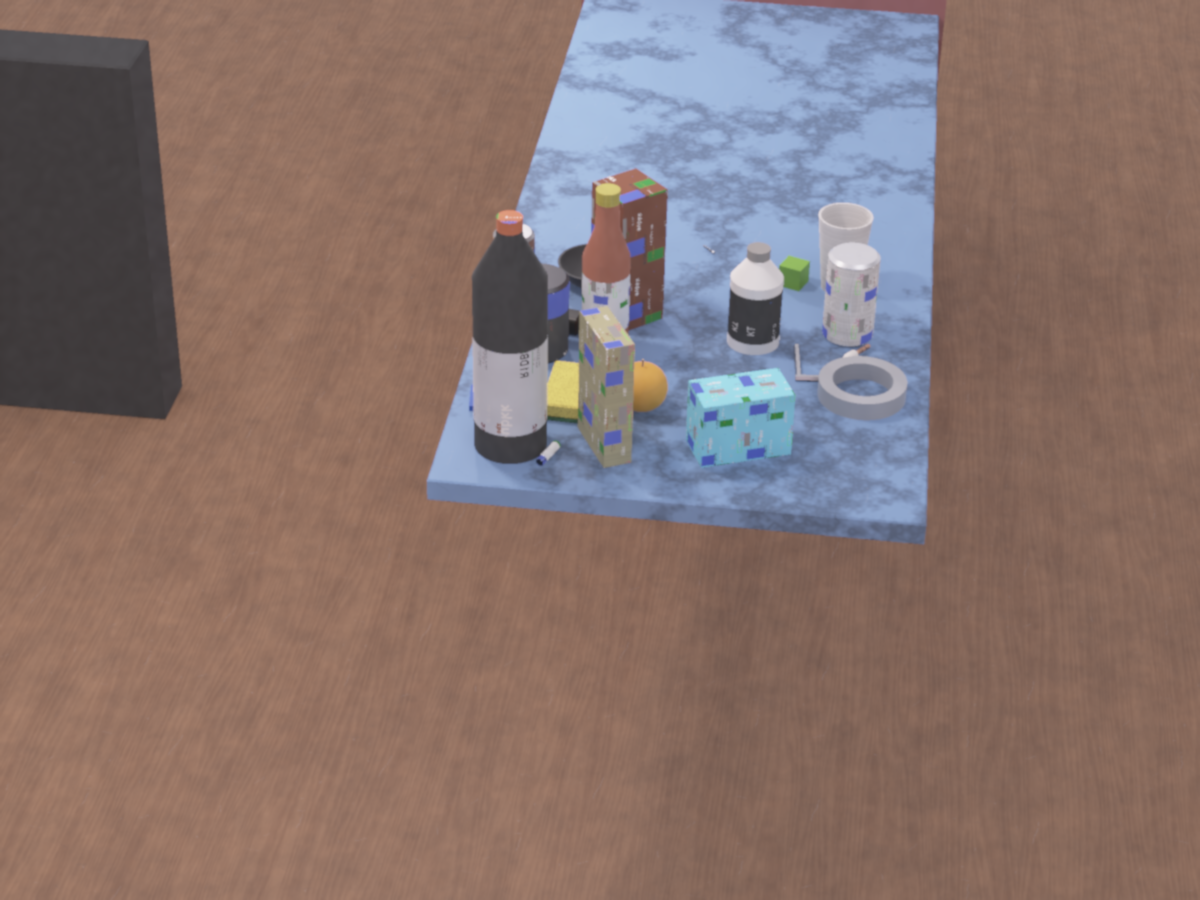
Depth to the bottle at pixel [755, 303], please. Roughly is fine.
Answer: approx. 10 ft
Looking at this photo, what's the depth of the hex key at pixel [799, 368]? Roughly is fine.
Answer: approx. 10 ft
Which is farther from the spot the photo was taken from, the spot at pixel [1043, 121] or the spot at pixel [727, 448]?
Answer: the spot at pixel [1043, 121]
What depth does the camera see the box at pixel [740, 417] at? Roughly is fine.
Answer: approx. 9 ft
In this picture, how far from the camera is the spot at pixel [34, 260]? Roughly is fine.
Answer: approx. 14 ft
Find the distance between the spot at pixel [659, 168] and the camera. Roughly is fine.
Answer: approx. 11 ft
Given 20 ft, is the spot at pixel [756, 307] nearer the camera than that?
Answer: yes
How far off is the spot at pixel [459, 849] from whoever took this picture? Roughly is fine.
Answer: approx. 12 ft
